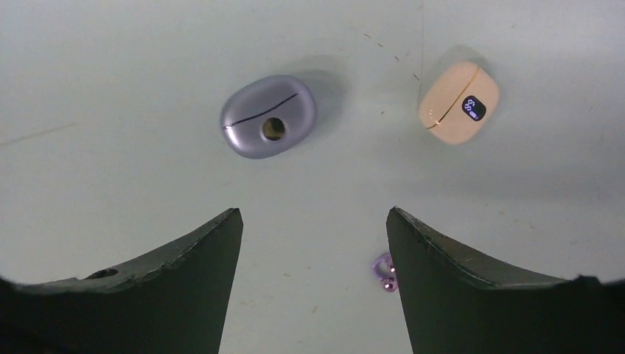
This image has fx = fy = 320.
Q1. From where this photo was taken, how far away is point (313,121)? [centimeters] Leave out the unit.
A1. 20.7

Q2. I'd like to know the distance between point (42,65) and point (359,302). [centimeters] Leave out the unit.
A2. 27.9

Q3. Tell me the distance from the viewpoint to point (280,99). [centimeters] Leave out the unit.
A3. 19.6

Q4. Give me the depth of point (506,62). [centimeters] Leave out the unit.
A4. 23.4

Q5. the depth at point (433,112)? [centimeters] Leave out the unit.
A5. 21.6

